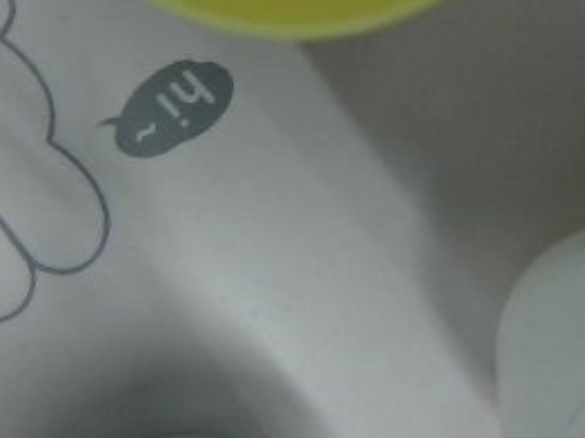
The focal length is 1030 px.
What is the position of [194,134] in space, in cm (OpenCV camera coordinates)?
(-2.1, -1.8, 22.0)

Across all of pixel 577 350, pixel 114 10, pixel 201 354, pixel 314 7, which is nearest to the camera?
pixel 314 7

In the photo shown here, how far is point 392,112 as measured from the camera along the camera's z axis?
0.717 feet

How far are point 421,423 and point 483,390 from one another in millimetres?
16

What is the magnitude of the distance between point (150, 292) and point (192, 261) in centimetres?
1.2

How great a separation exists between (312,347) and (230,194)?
0.130 ft

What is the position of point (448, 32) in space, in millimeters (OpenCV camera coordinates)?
(33, -39, 213)

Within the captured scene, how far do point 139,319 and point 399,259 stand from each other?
0.058 metres

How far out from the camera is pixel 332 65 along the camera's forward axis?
0.216 metres

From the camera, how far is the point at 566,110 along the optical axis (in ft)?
0.713

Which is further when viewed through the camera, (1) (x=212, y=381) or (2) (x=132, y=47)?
(1) (x=212, y=381)

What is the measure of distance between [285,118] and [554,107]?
0.191 feet

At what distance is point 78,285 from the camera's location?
231mm

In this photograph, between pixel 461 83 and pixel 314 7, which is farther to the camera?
pixel 461 83

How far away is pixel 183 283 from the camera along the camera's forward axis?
0.230m

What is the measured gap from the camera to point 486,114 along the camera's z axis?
21.8 centimetres

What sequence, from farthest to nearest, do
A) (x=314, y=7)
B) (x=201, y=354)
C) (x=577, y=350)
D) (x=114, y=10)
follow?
(x=201, y=354), (x=114, y=10), (x=577, y=350), (x=314, y=7)

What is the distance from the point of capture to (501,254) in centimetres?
22.7

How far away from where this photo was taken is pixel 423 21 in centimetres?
21.2

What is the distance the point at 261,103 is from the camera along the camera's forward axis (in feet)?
0.716

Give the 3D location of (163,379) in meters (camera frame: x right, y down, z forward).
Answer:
(-0.028, 0.035, 0.237)

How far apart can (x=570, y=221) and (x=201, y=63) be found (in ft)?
0.287

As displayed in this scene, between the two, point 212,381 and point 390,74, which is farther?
point 212,381
